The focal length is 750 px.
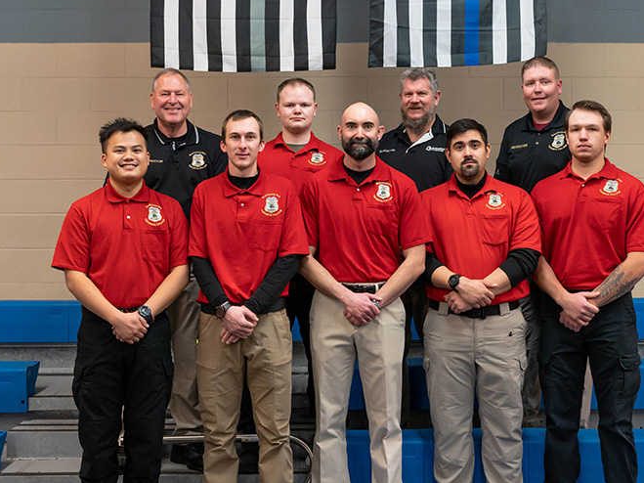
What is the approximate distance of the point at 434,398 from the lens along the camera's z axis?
10.2 ft

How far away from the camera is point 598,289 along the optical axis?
9.81 ft

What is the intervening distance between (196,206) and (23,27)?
263 centimetres

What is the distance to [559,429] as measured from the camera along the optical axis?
3.02m

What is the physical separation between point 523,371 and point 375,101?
2367 mm

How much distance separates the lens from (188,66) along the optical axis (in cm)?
397

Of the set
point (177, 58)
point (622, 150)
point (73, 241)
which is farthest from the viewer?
point (622, 150)

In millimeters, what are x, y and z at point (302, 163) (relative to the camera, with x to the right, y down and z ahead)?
(-89, -358, 3458)

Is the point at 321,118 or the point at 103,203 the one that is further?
the point at 321,118

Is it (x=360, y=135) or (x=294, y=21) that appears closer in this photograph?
(x=360, y=135)

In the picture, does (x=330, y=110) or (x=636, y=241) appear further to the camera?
(x=330, y=110)

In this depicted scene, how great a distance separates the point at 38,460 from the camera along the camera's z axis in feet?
11.9

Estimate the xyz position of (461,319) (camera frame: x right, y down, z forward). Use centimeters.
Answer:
(58, 32, 305)

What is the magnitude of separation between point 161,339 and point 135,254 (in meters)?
0.35

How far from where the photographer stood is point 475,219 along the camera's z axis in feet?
10.2

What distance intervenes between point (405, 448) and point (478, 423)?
516mm

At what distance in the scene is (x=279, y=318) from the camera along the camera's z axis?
3.01 m

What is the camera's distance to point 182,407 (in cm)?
334

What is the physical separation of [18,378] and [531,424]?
8.46ft

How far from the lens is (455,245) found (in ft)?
10.2

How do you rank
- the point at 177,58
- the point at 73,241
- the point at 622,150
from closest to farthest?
the point at 73,241
the point at 177,58
the point at 622,150

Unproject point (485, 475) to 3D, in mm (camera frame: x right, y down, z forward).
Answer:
(711, 1019, 3215)

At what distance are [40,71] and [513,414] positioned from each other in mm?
3669
